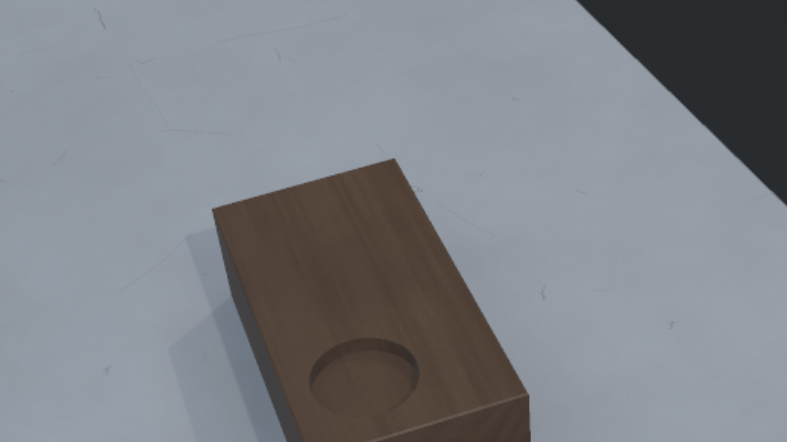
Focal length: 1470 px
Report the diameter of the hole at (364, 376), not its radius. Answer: 0.029 m
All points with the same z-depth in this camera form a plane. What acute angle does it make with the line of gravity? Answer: 39°
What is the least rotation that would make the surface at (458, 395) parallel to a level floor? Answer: 0°
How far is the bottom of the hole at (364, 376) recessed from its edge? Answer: 0.005 m
